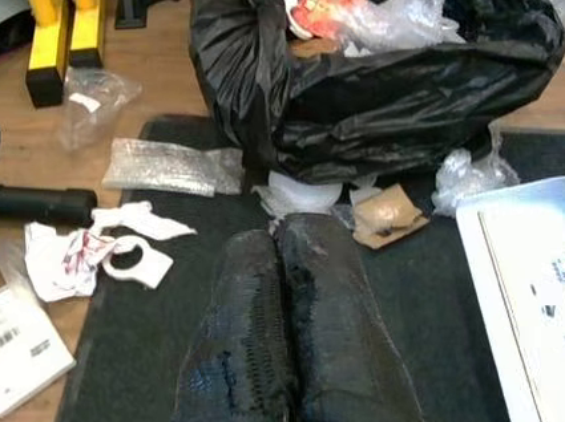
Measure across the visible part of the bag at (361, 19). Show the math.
True span ~ 50.0 cm
Edge pixels: (191, 34), (549, 3)
Span in pixels = sqrt((549 - 191)**2 + (34 - 3)**2) = 359 px
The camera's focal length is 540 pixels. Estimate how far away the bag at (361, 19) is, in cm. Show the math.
Depth = focal length * true span / span in pixels = 540 * 50.0 / 359 = 75.2 cm
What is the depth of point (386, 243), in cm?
73.3
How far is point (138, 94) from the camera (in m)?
0.978
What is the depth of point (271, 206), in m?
0.758
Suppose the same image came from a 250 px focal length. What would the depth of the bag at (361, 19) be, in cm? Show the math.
Depth = focal length * true span / span in pixels = 250 * 50.0 / 359 = 34.8 cm
